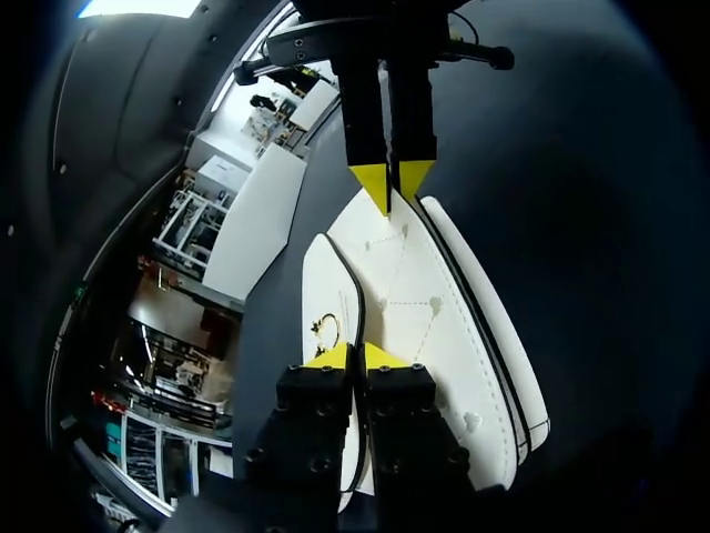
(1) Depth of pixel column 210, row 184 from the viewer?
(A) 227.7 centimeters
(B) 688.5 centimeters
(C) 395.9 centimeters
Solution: C
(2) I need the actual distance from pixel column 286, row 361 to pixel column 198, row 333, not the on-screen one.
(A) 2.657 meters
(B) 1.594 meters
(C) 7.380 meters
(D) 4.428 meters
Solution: D
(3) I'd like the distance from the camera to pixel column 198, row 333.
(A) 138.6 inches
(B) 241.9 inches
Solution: A
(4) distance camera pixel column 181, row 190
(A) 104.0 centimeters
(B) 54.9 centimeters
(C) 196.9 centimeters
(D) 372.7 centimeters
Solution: D
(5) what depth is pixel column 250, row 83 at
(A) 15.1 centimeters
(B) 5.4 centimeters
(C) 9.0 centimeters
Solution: C
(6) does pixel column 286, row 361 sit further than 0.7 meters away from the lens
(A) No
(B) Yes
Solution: A
